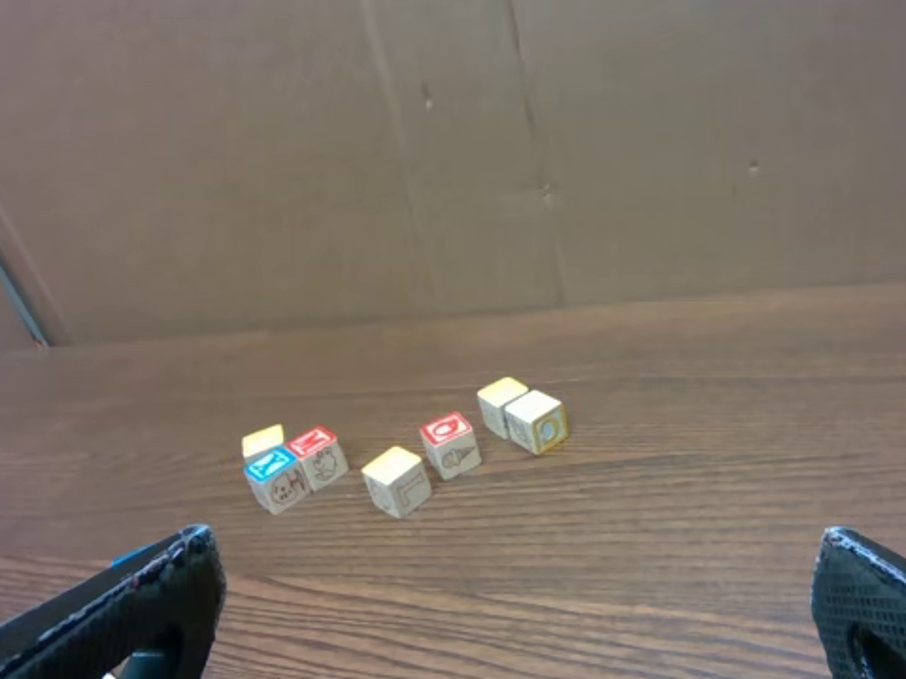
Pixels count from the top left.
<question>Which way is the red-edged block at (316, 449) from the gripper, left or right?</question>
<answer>left</answer>
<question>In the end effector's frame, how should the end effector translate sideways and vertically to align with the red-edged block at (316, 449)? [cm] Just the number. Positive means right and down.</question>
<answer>[-14.3, 18.4]</answer>
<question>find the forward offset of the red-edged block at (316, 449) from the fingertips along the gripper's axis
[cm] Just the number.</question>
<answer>29.1</answer>
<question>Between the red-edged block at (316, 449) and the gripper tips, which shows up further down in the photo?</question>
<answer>the gripper tips</answer>
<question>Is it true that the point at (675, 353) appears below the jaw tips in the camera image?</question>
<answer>no</answer>
